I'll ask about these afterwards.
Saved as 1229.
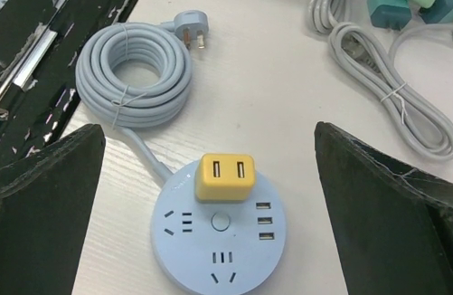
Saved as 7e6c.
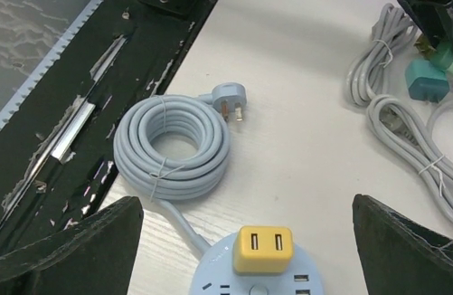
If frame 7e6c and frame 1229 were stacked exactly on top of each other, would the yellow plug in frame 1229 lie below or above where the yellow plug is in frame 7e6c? Above.
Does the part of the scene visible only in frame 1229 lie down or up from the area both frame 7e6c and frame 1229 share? Down.
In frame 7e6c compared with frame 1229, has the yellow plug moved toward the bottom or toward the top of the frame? Toward the bottom.
